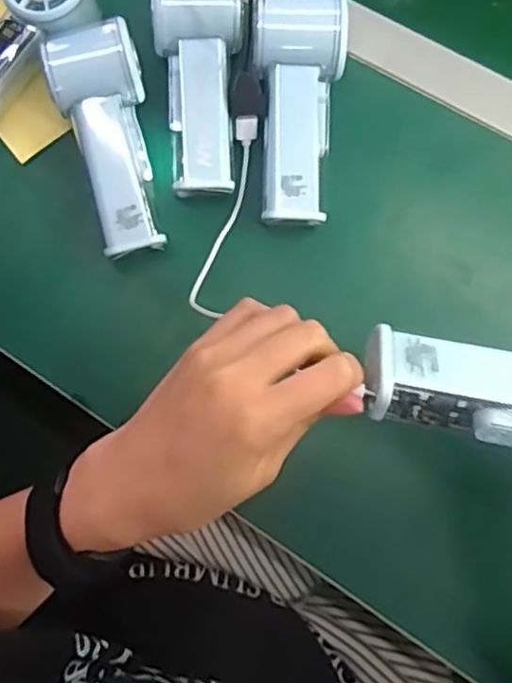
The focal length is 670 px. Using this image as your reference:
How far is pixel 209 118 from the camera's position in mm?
411

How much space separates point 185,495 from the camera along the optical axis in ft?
0.993

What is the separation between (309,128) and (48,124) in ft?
0.585

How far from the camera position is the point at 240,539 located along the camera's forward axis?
58.9 cm

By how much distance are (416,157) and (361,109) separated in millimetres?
50

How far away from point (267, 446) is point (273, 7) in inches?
10.66

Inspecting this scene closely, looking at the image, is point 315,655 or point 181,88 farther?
point 315,655

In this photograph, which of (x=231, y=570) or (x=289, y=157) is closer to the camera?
(x=289, y=157)

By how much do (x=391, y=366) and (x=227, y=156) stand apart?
18.8 centimetres

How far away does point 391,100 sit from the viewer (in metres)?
0.442

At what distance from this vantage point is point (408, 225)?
466 mm

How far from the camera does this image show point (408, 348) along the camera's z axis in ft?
1.003

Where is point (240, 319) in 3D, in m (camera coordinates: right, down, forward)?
(-0.008, -0.013, 0.320)

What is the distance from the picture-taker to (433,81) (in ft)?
1.558

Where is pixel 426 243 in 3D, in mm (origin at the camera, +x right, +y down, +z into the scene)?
(115, -71, 468)

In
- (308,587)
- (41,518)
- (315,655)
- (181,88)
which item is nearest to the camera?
(41,518)

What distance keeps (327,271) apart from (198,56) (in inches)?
6.77

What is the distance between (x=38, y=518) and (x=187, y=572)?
22.7 centimetres

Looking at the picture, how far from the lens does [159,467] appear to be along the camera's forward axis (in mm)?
300

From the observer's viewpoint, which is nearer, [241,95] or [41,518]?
[41,518]

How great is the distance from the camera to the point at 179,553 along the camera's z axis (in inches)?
21.79

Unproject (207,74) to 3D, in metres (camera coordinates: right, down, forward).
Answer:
(-0.030, -0.174, 0.408)

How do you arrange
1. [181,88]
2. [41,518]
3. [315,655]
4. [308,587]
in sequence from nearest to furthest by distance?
[41,518] → [181,88] → [315,655] → [308,587]
